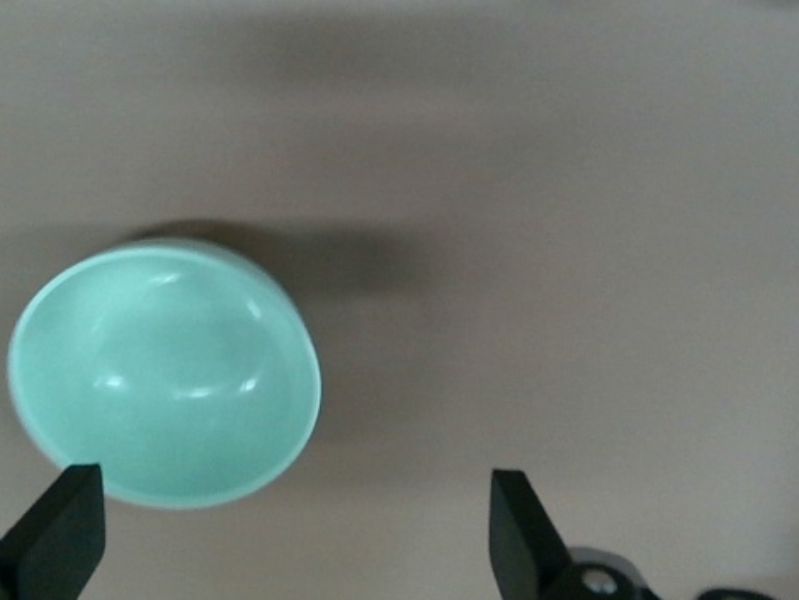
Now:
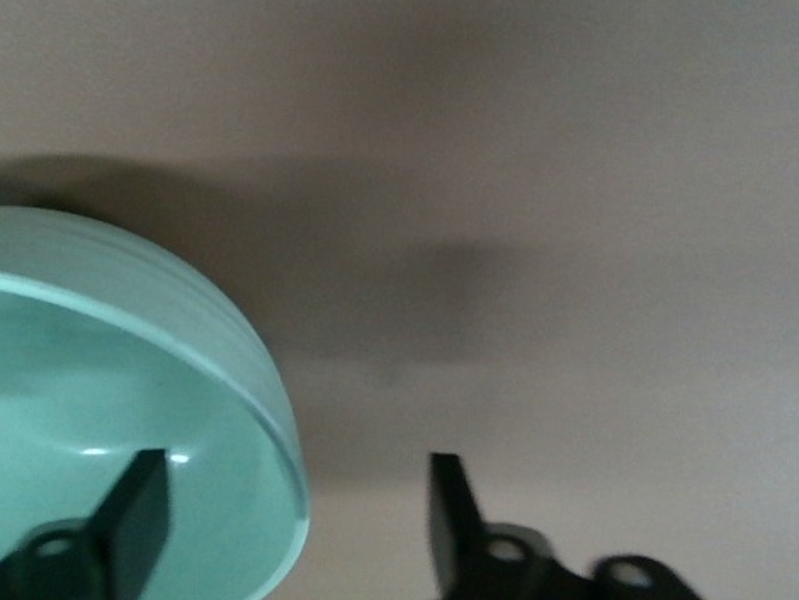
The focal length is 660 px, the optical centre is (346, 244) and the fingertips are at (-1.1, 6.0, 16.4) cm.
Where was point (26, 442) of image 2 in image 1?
[154, 381]
